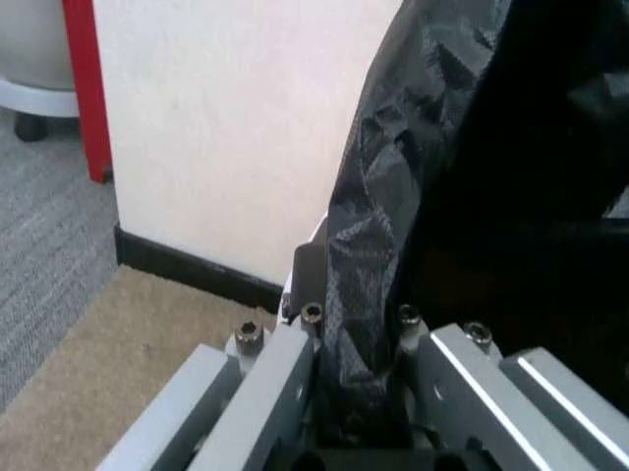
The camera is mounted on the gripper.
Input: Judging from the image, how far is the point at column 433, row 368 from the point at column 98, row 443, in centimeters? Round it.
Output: About 46 cm.
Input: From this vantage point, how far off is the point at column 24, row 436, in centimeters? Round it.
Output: Approximately 37 cm.
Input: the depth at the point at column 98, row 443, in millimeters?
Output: 390 mm from the camera.
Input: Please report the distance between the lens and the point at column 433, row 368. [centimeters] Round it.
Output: Around 8 cm.
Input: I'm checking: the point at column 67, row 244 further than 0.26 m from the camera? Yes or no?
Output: Yes
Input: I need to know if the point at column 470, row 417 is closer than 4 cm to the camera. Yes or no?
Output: No
